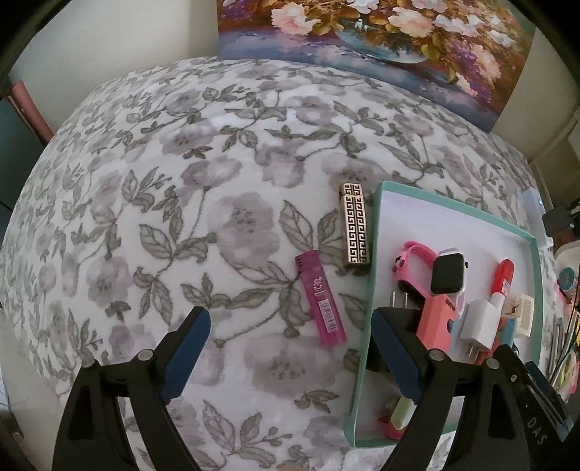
[request] the depth at point column 122, row 155? [inches] Just the number.
[reply] 9.2
[request] Is the distance from the camera to point column 144, row 327 greater than the distance to point column 182, row 169?
[reply] No
[request] Which has the larger distance to the camera, point column 354, row 344 or point column 139, row 182?
[reply] point column 139, row 182
[request] How far is point column 122, row 155 from point column 108, row 266? [inches] Just the number.
[reply] 6.6
[request] depth of point column 231, row 212
[inches] Just the number.
[reply] 8.1
[request] What's the camera depth reading for point column 108, row 266? [inches] Just the number.
[reply] 7.3
